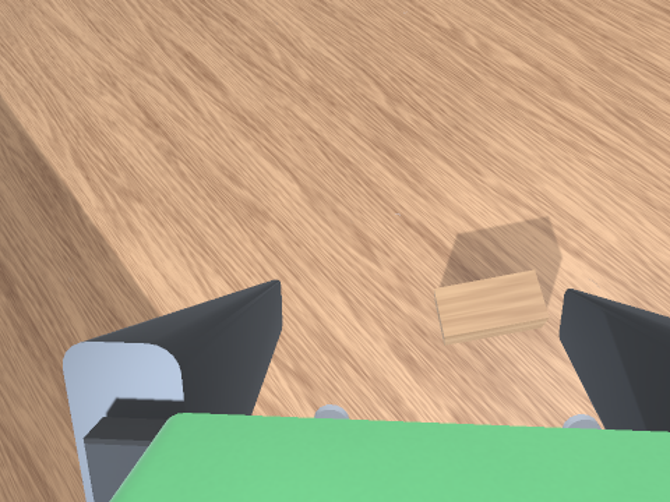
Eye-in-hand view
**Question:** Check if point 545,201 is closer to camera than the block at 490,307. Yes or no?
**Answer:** no

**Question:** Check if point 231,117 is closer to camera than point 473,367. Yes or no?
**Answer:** no

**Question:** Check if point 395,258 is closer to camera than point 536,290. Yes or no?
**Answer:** no

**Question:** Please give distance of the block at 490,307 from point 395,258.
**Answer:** 3.0 inches

